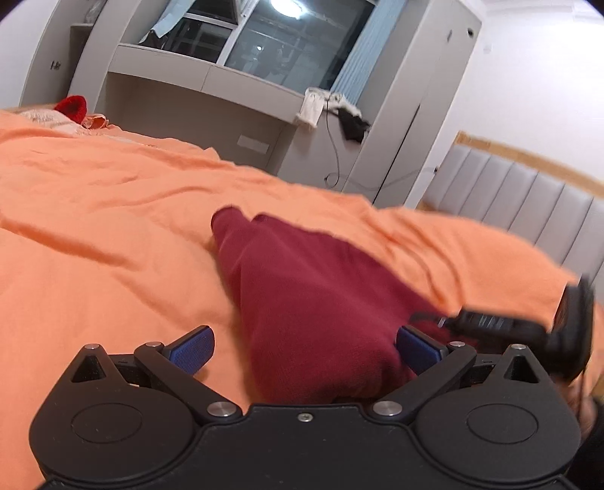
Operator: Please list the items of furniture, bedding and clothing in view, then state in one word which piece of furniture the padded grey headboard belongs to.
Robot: Bed
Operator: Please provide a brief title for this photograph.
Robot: Gripper Holding Dark Red Fabric
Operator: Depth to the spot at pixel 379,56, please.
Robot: 2.00 m
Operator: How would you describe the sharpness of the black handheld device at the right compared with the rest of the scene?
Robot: Noticeably blurred
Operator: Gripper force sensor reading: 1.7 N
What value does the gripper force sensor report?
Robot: The gripper force sensor reports 1.7 N.
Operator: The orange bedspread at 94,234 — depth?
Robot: 0.21 m
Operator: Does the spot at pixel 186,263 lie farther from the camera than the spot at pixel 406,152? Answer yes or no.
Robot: no
